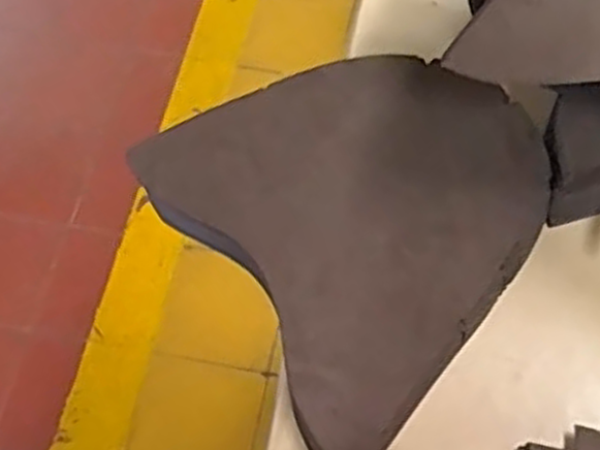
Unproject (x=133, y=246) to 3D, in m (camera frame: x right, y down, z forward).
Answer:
(-0.274, 0.035, 1.301)

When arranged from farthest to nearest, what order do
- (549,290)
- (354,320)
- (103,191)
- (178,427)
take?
(103,191), (178,427), (549,290), (354,320)

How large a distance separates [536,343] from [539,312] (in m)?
0.021

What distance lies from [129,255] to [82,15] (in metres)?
0.528

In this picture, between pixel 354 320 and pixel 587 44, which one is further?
pixel 354 320

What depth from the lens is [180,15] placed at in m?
1.494

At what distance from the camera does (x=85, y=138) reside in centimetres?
141.6

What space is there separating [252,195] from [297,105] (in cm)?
6.7

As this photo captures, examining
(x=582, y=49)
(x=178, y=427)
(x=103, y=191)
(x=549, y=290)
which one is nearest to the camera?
(x=582, y=49)

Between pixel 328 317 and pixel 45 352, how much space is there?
0.967m

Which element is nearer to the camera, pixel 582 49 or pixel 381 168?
pixel 582 49

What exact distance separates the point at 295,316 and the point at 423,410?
94mm

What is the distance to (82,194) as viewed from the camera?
1.358m

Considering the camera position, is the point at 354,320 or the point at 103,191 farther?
the point at 103,191

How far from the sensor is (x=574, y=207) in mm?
507

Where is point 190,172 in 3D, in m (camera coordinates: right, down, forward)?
(-0.069, -0.033, 0.499)

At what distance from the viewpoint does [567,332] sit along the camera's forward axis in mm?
488

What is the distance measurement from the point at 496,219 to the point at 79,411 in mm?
889

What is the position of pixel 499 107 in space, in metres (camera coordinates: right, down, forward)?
(0.125, -0.074, 0.494)

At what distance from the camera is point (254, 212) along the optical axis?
0.482 metres

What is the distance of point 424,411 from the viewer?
18.09 inches

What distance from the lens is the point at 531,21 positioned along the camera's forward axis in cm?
42.2

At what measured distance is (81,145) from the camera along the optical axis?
141.7 cm
